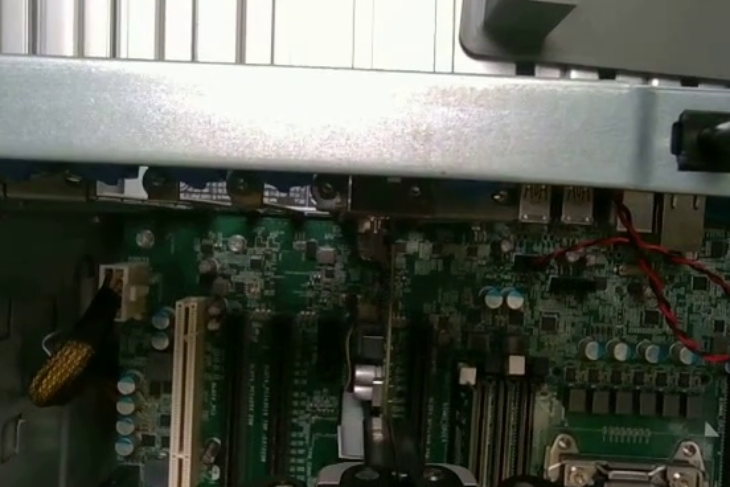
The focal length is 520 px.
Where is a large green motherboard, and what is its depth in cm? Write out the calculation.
Location: (550, 371)
Endpoints: (122, 368), (726, 386)
Apparent span = √((726 − 122)² + (386 − 368)²) = 604 px
Physical span ≈ 27.4 cm
Depth = focal length × physical span / apparent span = 520 × 27.4 / 604 = 23.6 cm
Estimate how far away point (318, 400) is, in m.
0.24
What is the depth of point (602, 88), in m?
0.08
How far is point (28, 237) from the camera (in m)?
0.18
